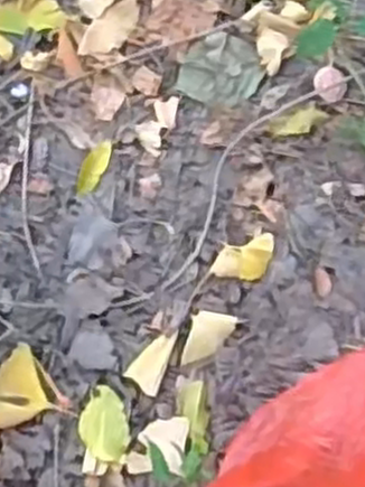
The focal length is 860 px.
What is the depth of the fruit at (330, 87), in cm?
59.1
